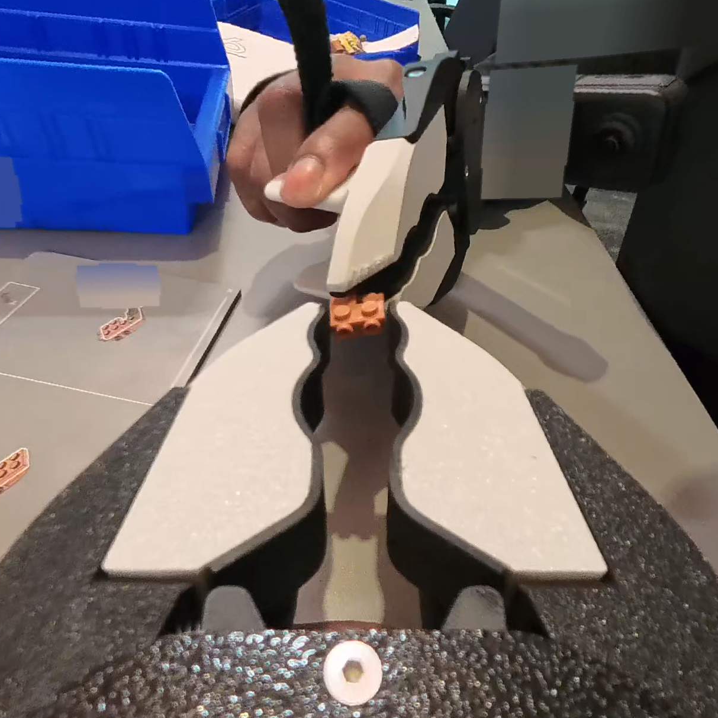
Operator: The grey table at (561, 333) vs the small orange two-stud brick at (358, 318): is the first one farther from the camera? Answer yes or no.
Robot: Yes.
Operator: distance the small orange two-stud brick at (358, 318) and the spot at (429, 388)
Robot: 1.9 inches.
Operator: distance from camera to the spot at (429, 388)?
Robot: 3.7 inches.
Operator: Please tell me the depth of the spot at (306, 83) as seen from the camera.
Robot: 6.5 inches.
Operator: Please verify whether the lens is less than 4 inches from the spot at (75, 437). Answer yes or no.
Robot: No.
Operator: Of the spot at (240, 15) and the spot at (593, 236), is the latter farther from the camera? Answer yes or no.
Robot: No.
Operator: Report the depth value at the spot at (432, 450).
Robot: 3.2 inches.
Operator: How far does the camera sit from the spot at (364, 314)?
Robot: 5.3 inches.
